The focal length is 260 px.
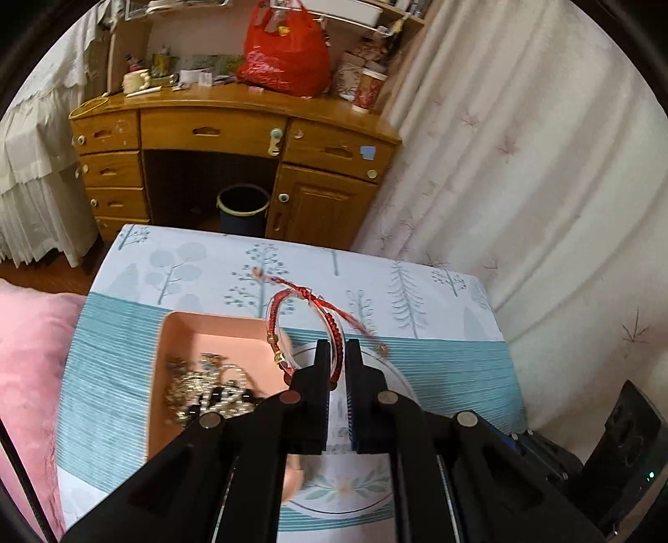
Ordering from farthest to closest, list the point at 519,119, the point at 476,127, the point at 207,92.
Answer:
the point at 207,92, the point at 476,127, the point at 519,119

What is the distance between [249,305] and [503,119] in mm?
566

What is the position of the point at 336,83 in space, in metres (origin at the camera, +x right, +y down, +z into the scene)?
(0.017, -0.836, 0.837)

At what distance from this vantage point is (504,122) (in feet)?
1.15

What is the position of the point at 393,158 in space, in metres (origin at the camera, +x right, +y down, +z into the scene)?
(0.203, -0.416, 0.765)

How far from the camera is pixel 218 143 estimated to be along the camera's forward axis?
0.64m

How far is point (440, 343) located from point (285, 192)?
0.70 m

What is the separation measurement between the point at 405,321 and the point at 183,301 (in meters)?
0.30

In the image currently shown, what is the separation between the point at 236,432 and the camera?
6.7cm

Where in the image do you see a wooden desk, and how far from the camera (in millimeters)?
[217, 129], 608 millimeters

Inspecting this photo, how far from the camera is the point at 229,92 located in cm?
60.4

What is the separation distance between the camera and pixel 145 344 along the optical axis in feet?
0.73

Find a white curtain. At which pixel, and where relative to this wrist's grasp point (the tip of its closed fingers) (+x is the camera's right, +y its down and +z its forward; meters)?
(542, 188), offset (0.391, -0.212, 0.202)

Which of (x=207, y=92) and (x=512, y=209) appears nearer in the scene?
(x=512, y=209)

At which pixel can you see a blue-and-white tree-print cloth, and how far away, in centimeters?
[438, 376], 31.6 centimeters

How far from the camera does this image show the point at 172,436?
177 mm

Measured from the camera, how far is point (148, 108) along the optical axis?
0.49m

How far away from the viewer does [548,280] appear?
13.37 inches

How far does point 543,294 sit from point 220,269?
0.53 m

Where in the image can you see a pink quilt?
[29, 355]

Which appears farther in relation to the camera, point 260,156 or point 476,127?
point 260,156

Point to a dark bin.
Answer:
[243, 209]

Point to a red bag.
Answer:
(284,54)
